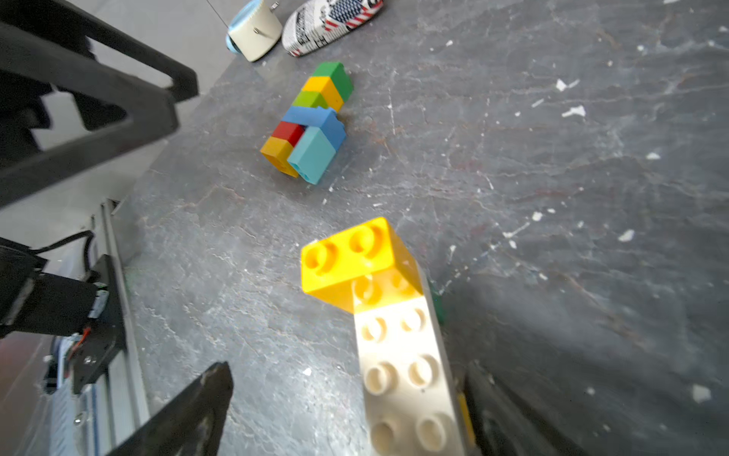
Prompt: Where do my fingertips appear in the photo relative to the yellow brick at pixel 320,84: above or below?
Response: Below.

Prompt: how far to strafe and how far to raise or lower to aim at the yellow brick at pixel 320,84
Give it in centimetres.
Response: 3 cm to the left and 9 cm up.

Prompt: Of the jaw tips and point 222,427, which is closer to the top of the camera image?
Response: The jaw tips.

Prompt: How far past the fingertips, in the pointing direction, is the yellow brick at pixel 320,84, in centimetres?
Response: 23 cm.

